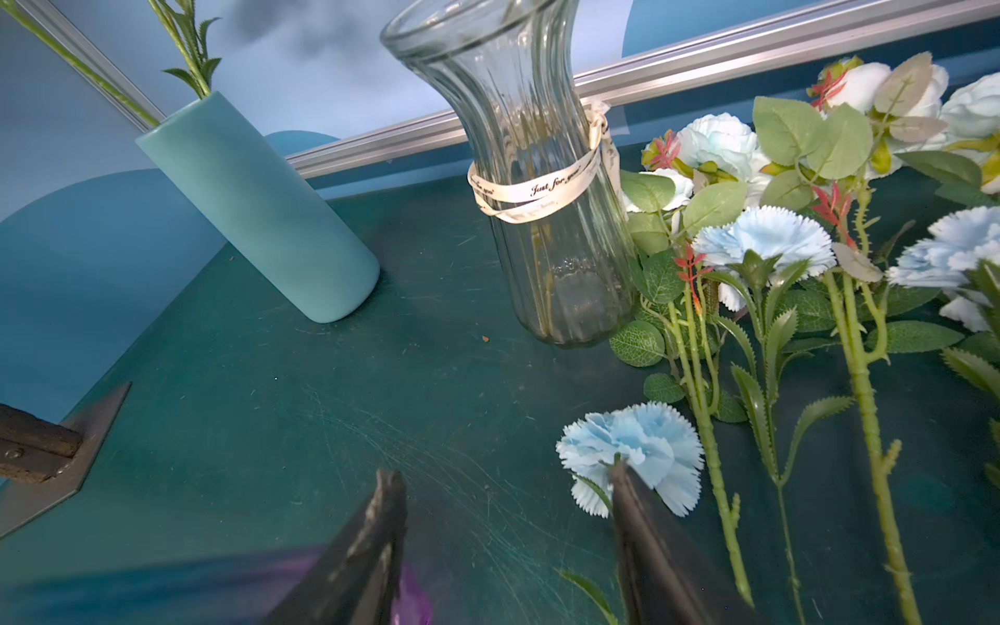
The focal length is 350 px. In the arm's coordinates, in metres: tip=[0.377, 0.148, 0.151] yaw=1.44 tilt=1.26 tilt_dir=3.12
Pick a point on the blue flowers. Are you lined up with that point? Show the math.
Blue flowers: at (634, 444)
Where the gripper would land if lowered straight down: (587, 582)
Error right in the image ≈ 0.039 m
Error up in the image ≈ 0.044 m
Image right, in the arm's axes = (cos(yaw), sin(yaw)) = (cos(1.44), sin(1.44)) = (0.130, 0.991)
Image up, in the arm's axes = (-sin(yaw), cos(yaw)) = (-0.991, 0.130)
Move = error right × image right + error up × image up = 0.039 × (0.130, 0.991) + 0.044 × (-0.991, 0.130) = (-0.039, 0.044) m
Goal = tip + move = (0.377, 0.148) + (-0.039, 0.044) = (0.338, 0.192) m
Length of the move = √((-0.039)² + 0.044²) = 0.059 m
Lined up (within 0.02 m)? 0.059 ≥ 0.02, so no
